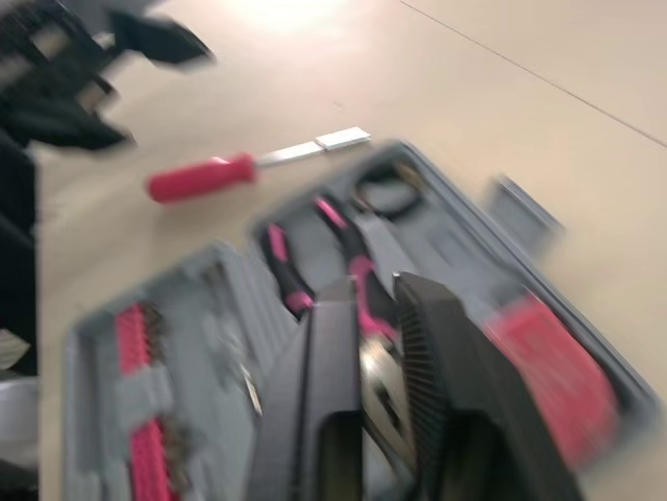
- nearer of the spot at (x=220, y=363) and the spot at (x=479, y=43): The spot at (x=220, y=363).
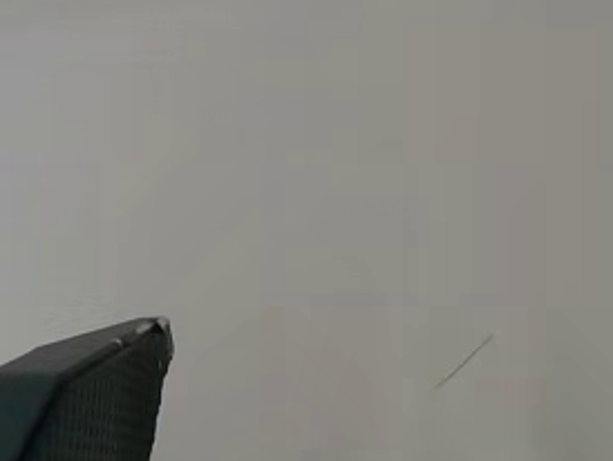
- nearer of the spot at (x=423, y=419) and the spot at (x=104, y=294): The spot at (x=423, y=419).
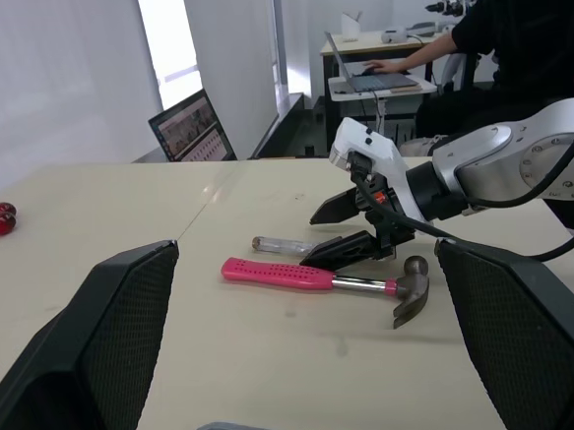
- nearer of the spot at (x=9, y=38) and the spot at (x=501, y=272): The spot at (x=501, y=272).
